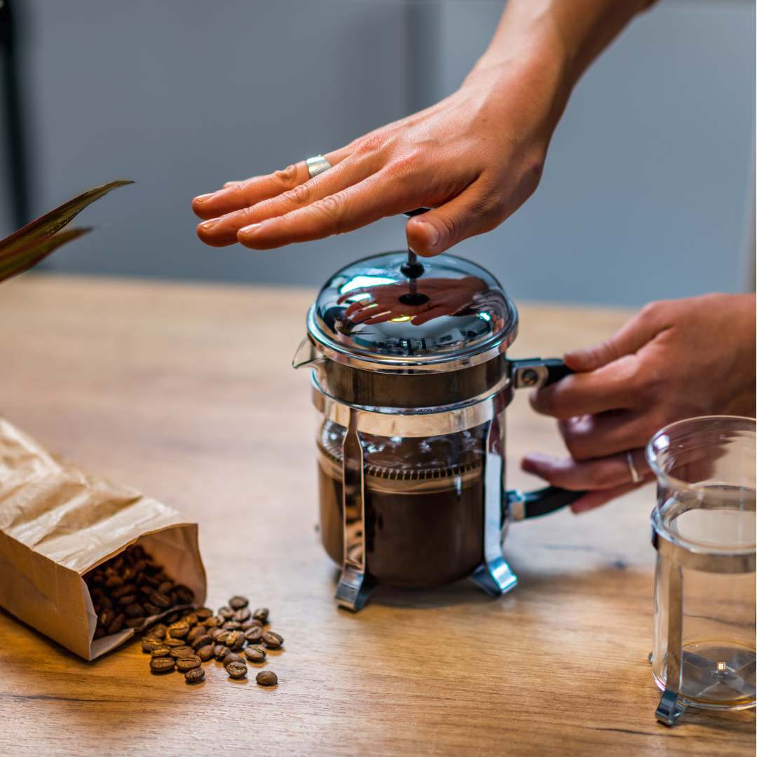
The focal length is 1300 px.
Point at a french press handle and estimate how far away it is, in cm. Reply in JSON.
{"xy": [549, 493], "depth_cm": 61.3}
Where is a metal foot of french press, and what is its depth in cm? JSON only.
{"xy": [353, 524], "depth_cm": 57.0}
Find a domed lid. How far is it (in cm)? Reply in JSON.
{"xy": [412, 315], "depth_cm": 53.2}
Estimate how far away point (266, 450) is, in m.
0.71
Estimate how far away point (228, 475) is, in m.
0.69
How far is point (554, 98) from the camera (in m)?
0.61
